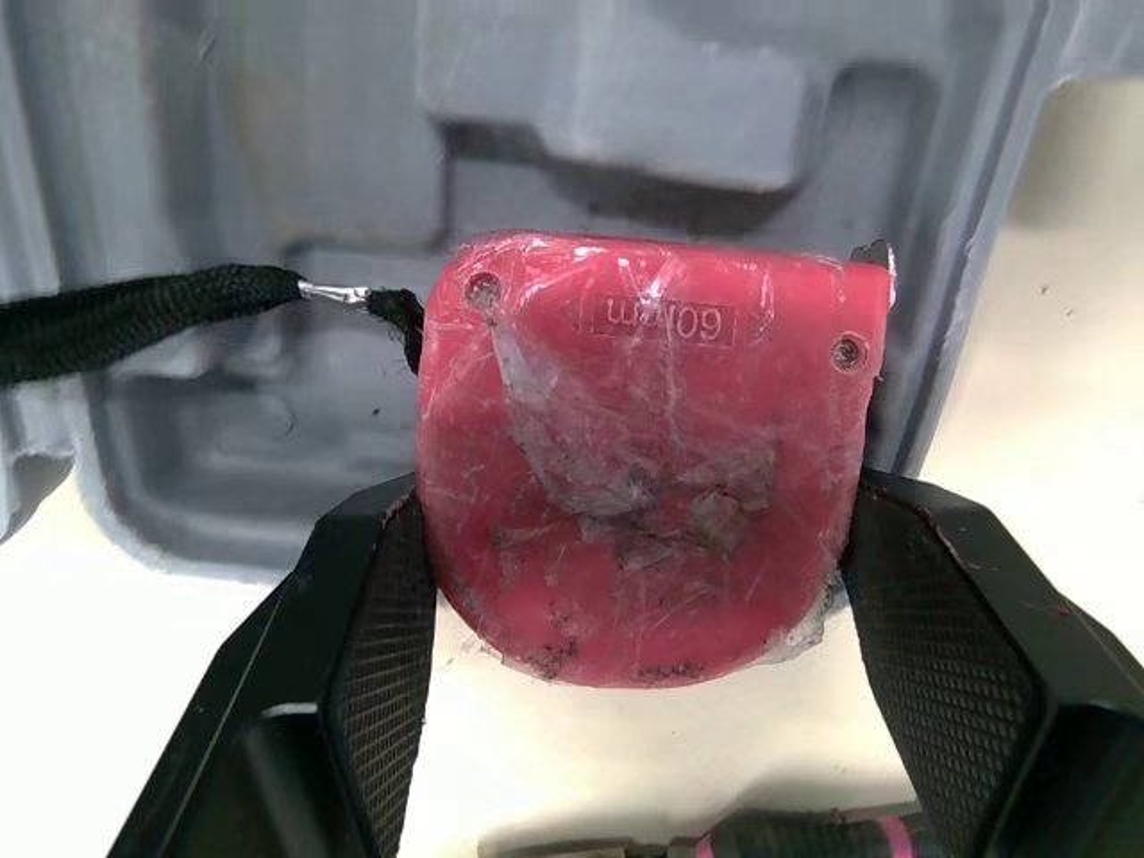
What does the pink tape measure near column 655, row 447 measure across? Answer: Roughly 5.5 centimetres.
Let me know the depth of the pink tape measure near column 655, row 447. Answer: Somewhere near 8.4 centimetres.
